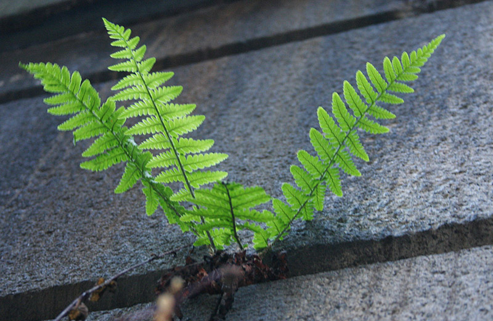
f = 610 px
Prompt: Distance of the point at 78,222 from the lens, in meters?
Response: about 0.385 meters

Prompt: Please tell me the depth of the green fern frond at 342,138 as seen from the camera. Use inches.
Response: about 11.9 inches

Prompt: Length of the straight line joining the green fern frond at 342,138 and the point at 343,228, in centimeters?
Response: about 5.6 centimeters

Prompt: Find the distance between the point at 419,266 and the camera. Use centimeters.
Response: about 30.5 centimeters

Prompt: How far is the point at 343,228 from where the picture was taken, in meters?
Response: about 0.331 meters

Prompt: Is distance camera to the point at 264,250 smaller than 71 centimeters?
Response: yes

